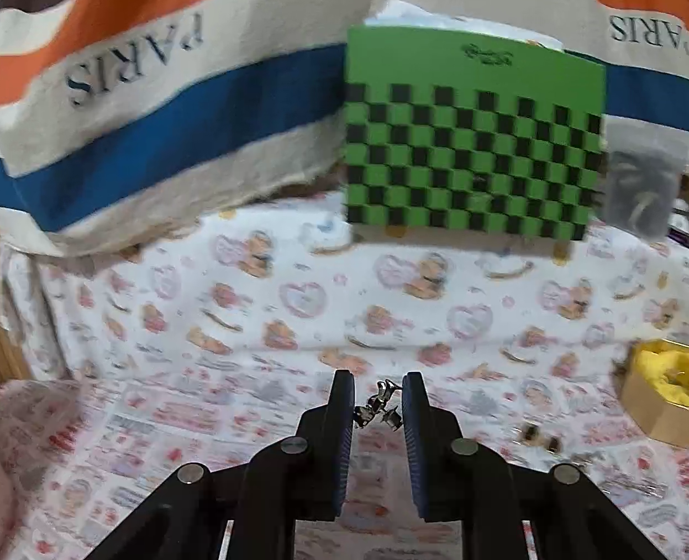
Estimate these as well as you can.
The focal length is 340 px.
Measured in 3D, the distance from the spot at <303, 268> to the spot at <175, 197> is 120 mm.
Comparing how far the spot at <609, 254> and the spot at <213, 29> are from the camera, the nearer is the spot at <213, 29>.
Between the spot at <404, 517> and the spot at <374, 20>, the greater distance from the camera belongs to the spot at <374, 20>.
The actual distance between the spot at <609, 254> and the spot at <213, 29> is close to 357 mm.
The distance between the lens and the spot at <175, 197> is 241 mm.
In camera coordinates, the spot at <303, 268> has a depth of 257 mm.
